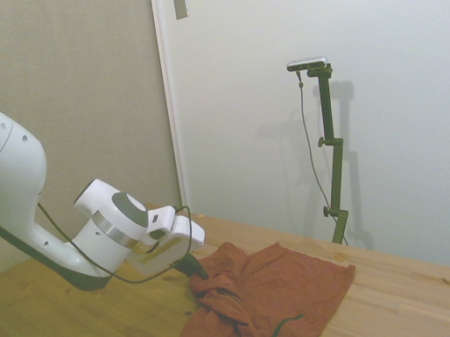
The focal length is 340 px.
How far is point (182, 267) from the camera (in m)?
0.791
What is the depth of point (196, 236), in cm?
71.3
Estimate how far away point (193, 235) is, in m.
0.710
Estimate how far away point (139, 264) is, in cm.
79.4
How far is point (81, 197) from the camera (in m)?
0.665
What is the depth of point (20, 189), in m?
0.470
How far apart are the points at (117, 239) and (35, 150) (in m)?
0.209
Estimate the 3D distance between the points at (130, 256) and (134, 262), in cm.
1.8
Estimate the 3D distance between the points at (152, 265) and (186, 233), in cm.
15.0
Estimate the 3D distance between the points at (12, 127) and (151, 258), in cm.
43.0
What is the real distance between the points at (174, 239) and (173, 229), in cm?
3.7
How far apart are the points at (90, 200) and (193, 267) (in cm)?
28.8
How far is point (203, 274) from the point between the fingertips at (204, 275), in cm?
1.8
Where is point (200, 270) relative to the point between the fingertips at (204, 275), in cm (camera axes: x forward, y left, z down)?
-1.8, 0.9, -1.8
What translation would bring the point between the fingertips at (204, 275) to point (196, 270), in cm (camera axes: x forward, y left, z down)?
-2.5, 1.9, -1.8
